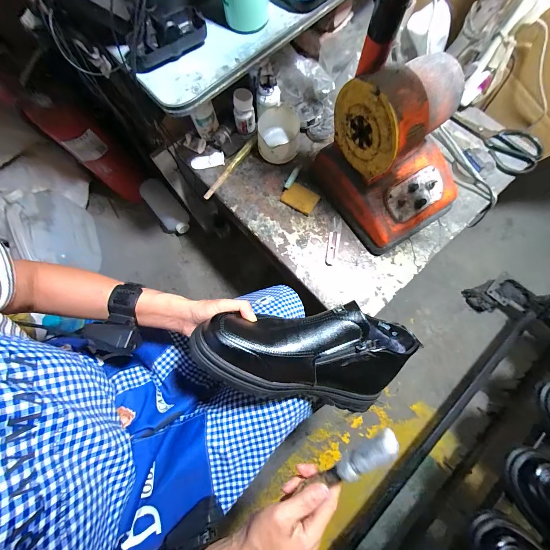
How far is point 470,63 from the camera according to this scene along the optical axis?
518 mm

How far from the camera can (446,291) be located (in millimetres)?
873

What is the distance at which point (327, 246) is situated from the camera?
515mm

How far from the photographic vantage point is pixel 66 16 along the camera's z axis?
34.2cm

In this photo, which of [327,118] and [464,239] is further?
[464,239]

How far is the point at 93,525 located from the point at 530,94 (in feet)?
3.182

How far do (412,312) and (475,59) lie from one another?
65.7 cm

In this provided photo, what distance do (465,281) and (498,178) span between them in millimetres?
463

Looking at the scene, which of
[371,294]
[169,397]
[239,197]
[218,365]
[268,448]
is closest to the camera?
[218,365]

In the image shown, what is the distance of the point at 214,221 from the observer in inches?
34.09

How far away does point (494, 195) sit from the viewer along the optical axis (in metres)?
0.526

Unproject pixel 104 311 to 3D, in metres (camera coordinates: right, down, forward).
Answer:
(-0.234, 0.050, 0.350)

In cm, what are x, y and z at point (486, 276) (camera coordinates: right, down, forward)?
(73.2, 0.4, 88.0)

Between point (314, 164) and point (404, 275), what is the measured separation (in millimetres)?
290

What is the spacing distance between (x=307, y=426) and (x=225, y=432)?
1.741ft

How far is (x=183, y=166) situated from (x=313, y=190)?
317 millimetres

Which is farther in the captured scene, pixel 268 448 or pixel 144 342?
pixel 144 342

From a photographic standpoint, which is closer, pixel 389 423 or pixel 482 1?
pixel 482 1

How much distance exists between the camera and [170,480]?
348 millimetres

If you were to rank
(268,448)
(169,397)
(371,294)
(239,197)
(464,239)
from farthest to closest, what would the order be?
1. (464,239)
2. (239,197)
3. (371,294)
4. (169,397)
5. (268,448)

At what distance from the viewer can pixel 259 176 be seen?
1.826 ft

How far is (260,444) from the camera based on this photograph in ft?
1.197

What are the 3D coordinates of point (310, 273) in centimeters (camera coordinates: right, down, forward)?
(6.9, -0.2, 49.8)
